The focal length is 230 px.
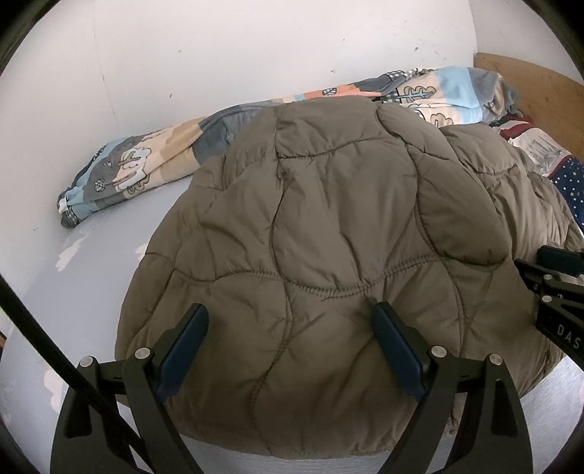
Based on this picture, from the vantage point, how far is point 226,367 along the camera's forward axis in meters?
0.099

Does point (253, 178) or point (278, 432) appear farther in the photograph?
point (253, 178)

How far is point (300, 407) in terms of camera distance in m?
0.084

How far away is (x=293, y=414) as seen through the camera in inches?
3.25

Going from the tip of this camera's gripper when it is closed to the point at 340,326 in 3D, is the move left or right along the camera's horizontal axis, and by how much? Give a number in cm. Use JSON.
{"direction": "right", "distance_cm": 2.5}

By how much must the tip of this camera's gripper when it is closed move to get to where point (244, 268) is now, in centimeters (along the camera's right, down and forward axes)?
(-2.7, -2.0, 0.1)

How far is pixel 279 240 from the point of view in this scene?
5.20 inches

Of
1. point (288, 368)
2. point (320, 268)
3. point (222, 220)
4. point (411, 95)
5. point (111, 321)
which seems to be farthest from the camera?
point (411, 95)

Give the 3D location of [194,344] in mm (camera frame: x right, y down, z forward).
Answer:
(-45, 47, 90)

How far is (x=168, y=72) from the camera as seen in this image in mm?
654

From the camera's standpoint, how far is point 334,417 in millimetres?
78

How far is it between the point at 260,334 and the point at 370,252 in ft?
0.242

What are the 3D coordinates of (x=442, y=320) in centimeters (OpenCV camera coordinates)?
(7.7, 3.9, 9.0)

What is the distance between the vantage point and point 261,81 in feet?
2.449

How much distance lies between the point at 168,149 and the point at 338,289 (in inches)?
22.74

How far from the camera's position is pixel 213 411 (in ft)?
0.282

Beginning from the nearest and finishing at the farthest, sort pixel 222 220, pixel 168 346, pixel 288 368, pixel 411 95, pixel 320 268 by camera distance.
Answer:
pixel 168 346 → pixel 288 368 → pixel 320 268 → pixel 222 220 → pixel 411 95

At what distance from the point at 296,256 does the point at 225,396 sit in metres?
0.086

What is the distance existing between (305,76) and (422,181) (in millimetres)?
894

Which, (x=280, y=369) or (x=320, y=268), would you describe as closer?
(x=280, y=369)

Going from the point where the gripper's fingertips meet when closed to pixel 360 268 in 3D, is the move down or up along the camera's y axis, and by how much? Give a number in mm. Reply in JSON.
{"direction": "up", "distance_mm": 21}

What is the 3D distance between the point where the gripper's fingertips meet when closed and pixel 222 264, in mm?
48

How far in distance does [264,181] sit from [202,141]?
1.443 feet

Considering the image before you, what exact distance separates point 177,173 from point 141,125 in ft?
2.095

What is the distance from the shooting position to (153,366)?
2.39 inches

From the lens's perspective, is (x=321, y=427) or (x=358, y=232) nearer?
(x=321, y=427)

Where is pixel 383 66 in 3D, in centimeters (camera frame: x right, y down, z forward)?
(40.0, -76.6, 69.1)
